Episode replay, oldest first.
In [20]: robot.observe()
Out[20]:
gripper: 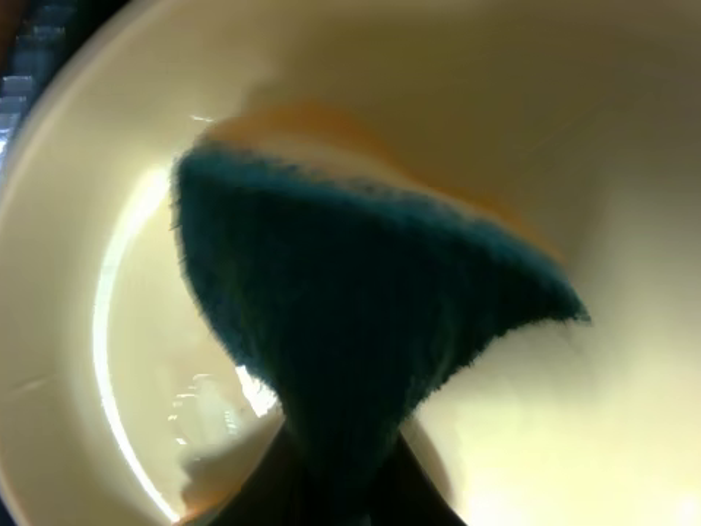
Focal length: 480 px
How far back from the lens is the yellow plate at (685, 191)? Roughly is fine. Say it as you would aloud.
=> Eight centimetres.
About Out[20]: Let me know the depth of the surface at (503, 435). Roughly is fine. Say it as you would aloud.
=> Ten centimetres.
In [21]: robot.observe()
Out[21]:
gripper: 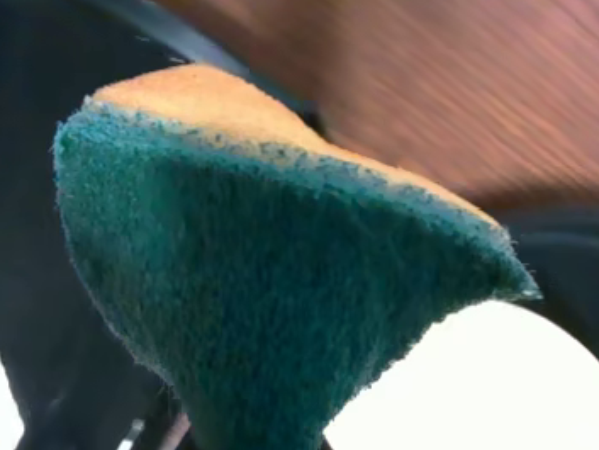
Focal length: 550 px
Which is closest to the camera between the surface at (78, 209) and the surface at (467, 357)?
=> The surface at (78, 209).
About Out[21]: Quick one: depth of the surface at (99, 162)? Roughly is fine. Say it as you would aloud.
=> Seven centimetres.
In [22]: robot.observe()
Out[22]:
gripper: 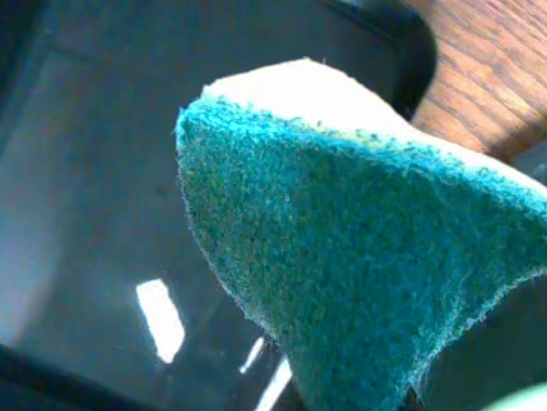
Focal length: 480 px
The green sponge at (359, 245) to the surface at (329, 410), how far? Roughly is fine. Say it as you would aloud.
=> Three centimetres.
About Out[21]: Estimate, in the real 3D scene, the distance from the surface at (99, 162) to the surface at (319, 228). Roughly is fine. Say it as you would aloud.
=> Three centimetres.
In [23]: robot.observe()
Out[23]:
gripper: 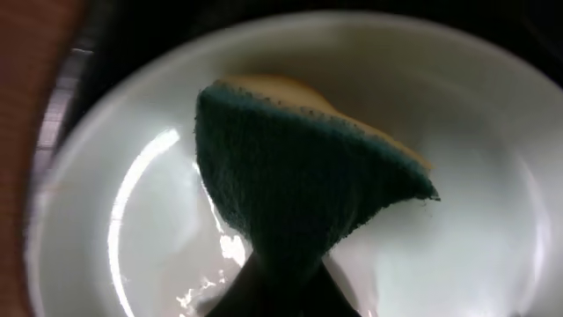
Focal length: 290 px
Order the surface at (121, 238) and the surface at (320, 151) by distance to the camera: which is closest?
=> The surface at (320, 151).
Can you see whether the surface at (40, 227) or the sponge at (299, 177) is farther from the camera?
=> The surface at (40, 227).
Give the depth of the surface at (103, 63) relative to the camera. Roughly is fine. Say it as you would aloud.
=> Nine centimetres.
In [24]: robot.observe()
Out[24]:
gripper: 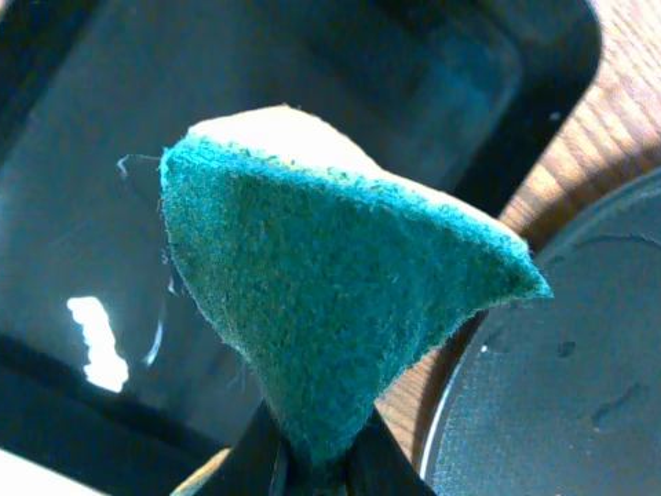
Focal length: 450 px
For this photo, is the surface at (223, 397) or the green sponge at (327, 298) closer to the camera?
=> The green sponge at (327, 298).
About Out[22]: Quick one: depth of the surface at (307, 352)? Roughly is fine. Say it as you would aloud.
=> Seven centimetres.
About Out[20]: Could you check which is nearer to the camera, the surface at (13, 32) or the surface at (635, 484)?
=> The surface at (13, 32).
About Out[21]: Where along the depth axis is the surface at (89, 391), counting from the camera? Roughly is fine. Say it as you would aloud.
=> Twenty-seven centimetres.
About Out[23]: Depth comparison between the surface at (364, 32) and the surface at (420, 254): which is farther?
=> The surface at (420, 254).
